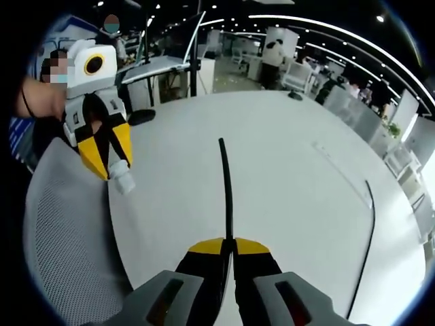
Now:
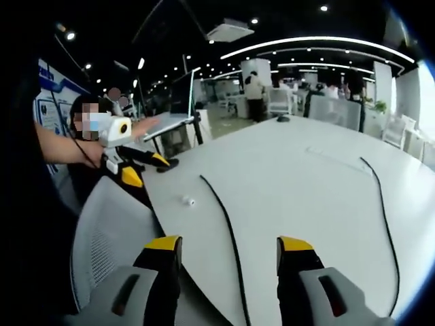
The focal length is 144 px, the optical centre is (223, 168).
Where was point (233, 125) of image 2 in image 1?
[239, 83]
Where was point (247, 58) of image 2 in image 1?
[277, 26]
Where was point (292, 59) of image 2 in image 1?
[323, 44]
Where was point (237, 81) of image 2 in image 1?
[258, 43]
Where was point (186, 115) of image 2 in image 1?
[181, 61]
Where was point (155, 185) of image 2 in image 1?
hidden
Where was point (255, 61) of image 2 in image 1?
[284, 31]
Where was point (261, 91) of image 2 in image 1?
[281, 60]
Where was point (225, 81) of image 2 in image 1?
[245, 40]
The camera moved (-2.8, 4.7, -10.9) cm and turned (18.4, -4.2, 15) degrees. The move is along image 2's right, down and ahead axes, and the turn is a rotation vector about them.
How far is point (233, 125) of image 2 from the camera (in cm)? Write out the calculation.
In image 1: (239, 83)
Lens distortion: too large to triangulate
Estimated depth ≈ 369.1 cm
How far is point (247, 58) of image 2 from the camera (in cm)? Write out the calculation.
In image 1: (277, 26)
Lens distortion: too large to triangulate
Estimated depth ≈ 400.1 cm
